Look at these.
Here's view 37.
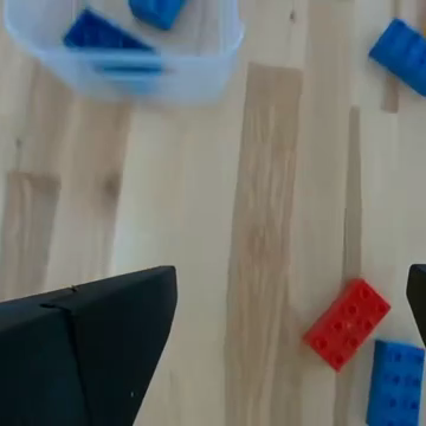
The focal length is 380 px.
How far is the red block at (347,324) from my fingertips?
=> 0.196 meters.
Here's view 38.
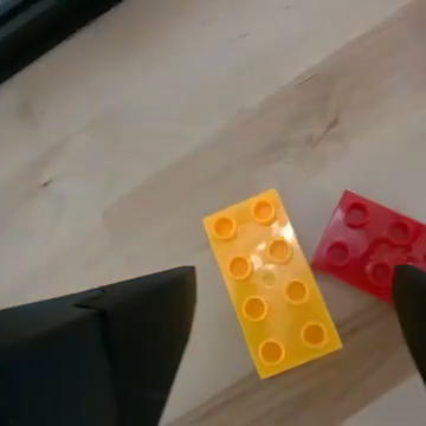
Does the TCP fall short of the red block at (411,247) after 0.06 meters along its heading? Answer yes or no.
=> No.
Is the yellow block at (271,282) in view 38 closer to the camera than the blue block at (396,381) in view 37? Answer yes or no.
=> Yes.
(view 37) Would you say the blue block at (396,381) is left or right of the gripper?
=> Right.
